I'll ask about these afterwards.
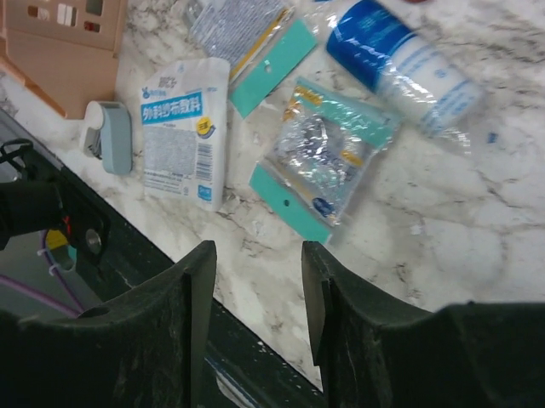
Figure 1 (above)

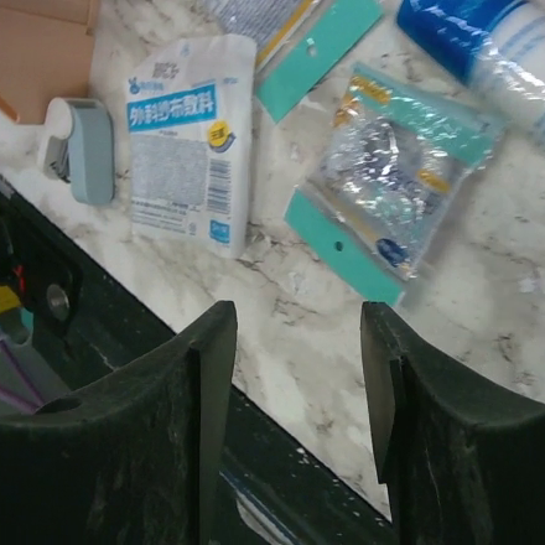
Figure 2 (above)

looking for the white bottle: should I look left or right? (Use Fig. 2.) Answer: Right
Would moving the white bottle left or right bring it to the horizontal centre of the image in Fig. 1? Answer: Left
